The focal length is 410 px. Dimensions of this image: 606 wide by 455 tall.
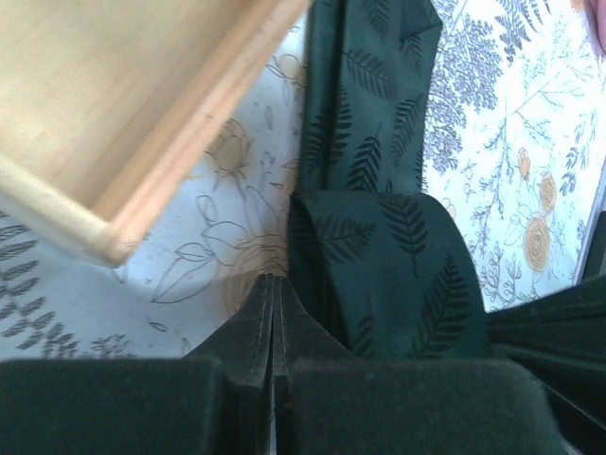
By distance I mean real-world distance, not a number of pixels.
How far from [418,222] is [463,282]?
2.6 centimetres

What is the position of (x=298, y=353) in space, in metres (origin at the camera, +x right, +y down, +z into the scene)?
(-0.001, 0.025, 0.080)

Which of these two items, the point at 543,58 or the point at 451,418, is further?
the point at 543,58

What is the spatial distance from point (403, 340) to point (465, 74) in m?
0.178

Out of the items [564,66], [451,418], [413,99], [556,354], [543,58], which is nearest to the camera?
[451,418]

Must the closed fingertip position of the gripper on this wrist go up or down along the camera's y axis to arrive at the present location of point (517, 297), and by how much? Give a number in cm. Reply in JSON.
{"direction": "down", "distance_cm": 2.5}

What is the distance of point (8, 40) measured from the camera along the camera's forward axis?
103 millimetres

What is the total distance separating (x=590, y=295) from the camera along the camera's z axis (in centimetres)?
12.9

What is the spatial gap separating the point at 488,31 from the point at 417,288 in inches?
7.89

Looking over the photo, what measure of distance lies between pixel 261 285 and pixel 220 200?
35 mm

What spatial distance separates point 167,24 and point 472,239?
194 mm

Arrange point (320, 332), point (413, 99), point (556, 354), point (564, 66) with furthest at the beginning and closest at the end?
point (564, 66), point (413, 99), point (556, 354), point (320, 332)

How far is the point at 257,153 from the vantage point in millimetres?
153

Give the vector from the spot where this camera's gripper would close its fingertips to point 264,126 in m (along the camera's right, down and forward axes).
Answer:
(-0.005, -0.059, 0.007)

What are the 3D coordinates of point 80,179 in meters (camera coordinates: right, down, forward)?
(-0.063, -0.014, 0.113)

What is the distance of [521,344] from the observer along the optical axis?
0.450 ft

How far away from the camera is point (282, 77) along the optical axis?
16.1cm

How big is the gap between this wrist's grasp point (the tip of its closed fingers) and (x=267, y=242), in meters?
0.016

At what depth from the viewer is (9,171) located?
66mm

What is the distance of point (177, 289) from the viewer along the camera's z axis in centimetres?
13.3

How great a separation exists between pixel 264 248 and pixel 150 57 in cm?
7.6

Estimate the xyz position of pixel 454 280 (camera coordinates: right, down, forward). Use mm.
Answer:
(52, 18, 144)

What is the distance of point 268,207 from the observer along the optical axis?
0.511 ft

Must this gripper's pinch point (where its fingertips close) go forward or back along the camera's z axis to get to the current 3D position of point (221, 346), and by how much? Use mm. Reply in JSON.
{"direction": "back", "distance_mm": 66}

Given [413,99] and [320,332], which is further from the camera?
[413,99]

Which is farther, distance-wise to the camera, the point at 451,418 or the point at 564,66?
the point at 564,66

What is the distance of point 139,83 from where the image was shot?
12.4 cm
